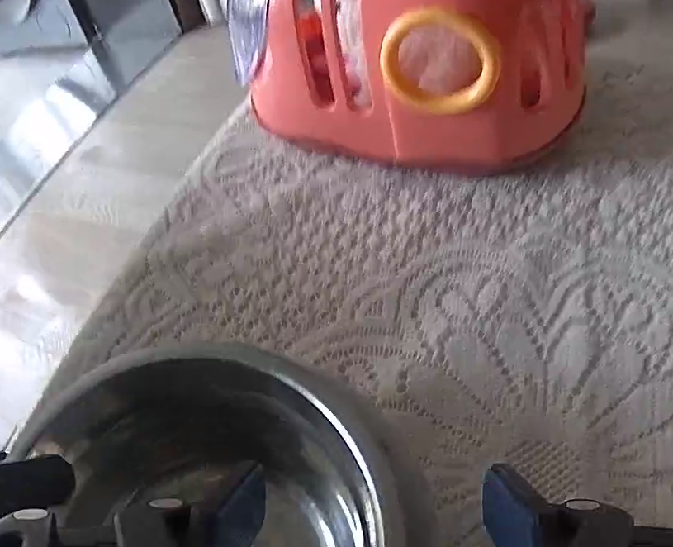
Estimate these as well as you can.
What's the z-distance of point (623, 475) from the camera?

23.3 cm

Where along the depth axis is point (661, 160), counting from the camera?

34.3 cm

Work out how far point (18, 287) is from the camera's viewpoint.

103.8 cm

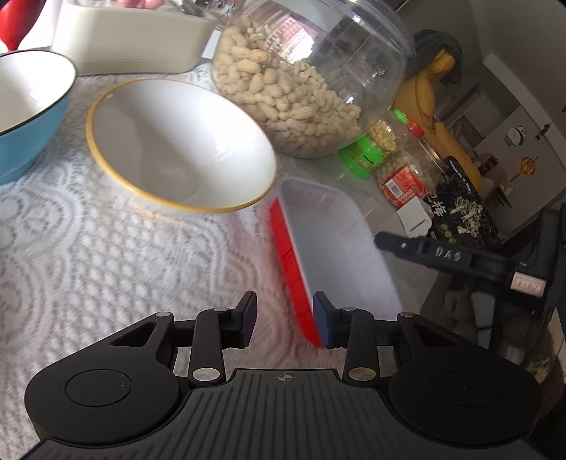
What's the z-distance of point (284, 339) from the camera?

20.2 cm

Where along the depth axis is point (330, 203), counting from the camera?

29.9 cm

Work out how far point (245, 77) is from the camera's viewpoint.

26.4 cm

